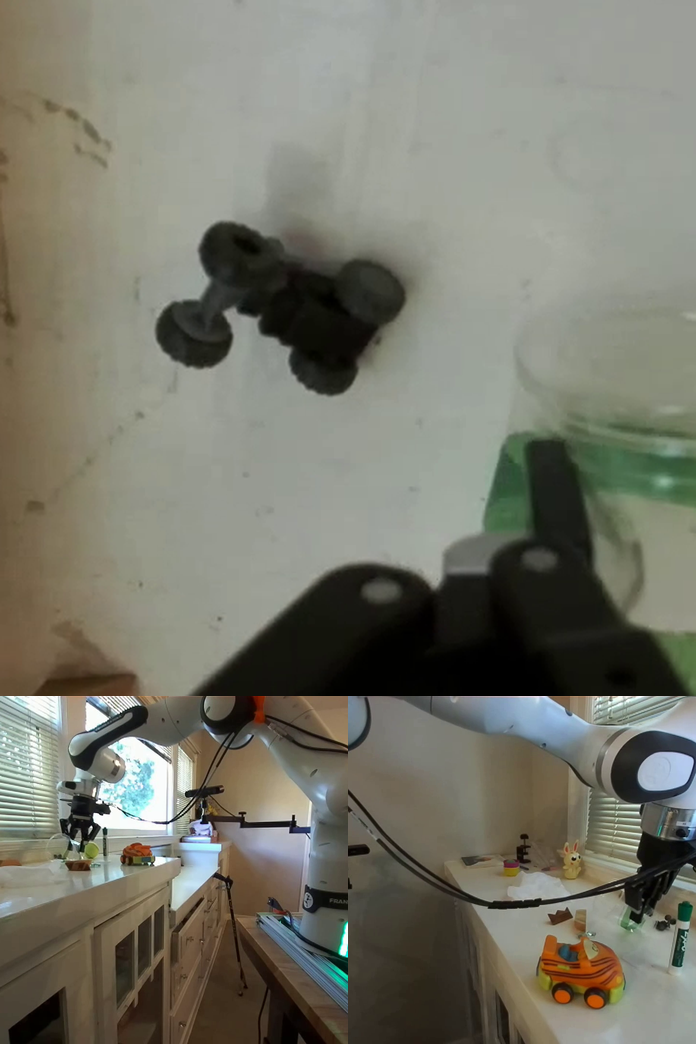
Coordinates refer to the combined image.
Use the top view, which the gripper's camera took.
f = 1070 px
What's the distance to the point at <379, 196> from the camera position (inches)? 7.5
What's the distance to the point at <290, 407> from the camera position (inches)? 8.6
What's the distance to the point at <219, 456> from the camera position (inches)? 9.0
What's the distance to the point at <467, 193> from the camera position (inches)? 7.3
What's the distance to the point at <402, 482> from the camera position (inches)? 8.7
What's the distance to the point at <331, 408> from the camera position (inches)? 8.5
